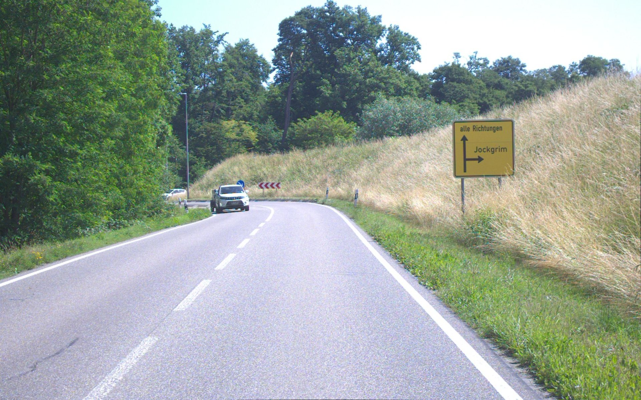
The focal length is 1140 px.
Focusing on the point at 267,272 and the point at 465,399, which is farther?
the point at 267,272

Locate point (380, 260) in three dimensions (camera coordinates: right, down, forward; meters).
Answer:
(1.13, 1.16, 20.71)

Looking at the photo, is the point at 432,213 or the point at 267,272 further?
the point at 432,213

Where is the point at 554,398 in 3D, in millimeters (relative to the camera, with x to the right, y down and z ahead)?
(1630, 1397, 7912)

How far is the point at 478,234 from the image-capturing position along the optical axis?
2613cm

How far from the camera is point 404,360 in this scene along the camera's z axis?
9.39 meters

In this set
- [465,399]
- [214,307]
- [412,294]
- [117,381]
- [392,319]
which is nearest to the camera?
[465,399]

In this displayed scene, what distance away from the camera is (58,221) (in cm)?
3427

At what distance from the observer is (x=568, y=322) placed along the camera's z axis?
1079 cm

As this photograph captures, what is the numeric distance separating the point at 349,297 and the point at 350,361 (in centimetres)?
495

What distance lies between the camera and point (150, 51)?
44.3 meters

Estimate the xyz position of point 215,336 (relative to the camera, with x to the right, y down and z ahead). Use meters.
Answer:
(-0.96, 1.31, 10.75)

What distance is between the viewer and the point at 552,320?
10.8 metres

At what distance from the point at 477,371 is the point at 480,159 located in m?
19.3

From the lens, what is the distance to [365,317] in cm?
1245

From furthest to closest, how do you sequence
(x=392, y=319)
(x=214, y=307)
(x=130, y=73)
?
(x=130, y=73) → (x=214, y=307) → (x=392, y=319)

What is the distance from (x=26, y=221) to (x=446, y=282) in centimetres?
2219

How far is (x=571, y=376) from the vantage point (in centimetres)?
803

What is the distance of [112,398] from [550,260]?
962cm

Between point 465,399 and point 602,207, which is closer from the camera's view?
point 465,399

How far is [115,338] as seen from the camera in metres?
10.5

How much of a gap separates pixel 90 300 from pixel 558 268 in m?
6.60

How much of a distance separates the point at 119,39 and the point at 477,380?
94.3 feet
